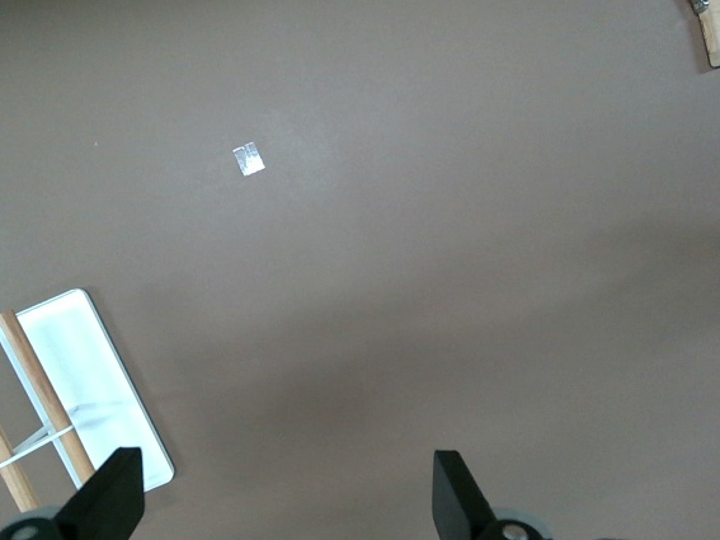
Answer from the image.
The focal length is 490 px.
> Tell me which way, left or right, the TCP should go for the small white scrap seen at (248, 156). Reply in plain English.
In this image, the small white scrap seen at (248, 156) sits on the gripper's left.
> Checking: how far is the small white scrap seen at (248, 156) from my camera right now? Reply in plain English.
The small white scrap seen at (248, 156) has a depth from the camera of 0.526 m.
